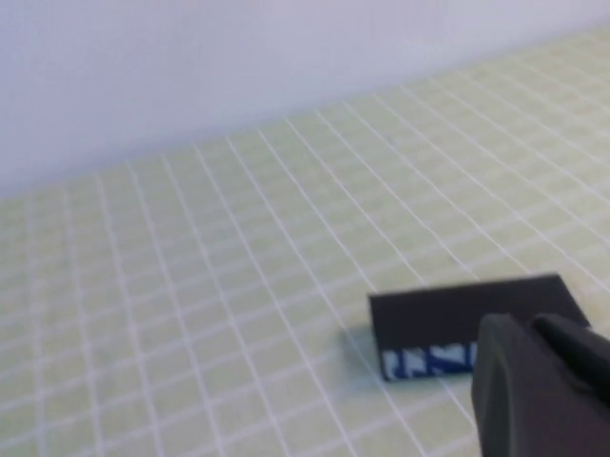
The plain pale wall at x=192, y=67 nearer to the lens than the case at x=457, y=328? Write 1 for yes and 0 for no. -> 0
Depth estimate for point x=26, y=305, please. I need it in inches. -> about 25.8 inches
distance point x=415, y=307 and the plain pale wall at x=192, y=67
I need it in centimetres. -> about 49.3 centimetres
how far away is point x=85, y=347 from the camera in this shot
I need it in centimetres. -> about 59.0 centimetres
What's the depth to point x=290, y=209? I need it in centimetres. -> about 72.0 centimetres
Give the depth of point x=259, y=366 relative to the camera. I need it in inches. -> about 21.1 inches
